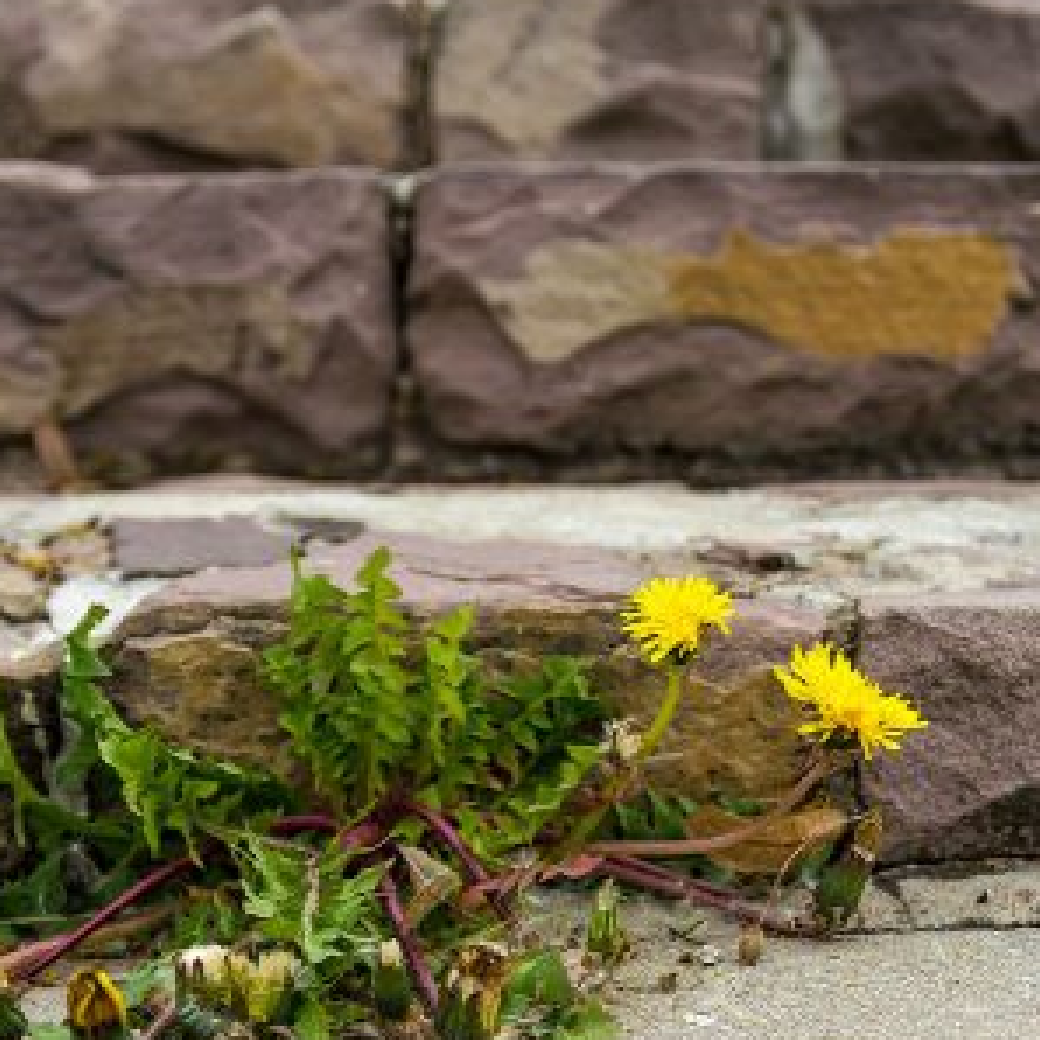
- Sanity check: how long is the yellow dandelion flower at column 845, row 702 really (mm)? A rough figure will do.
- 38 millimeters
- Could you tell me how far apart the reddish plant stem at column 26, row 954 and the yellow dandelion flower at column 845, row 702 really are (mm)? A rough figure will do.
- 230 millimeters
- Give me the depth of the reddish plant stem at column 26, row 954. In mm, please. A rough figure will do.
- 655 millimeters
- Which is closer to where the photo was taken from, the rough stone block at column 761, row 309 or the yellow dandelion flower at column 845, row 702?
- the yellow dandelion flower
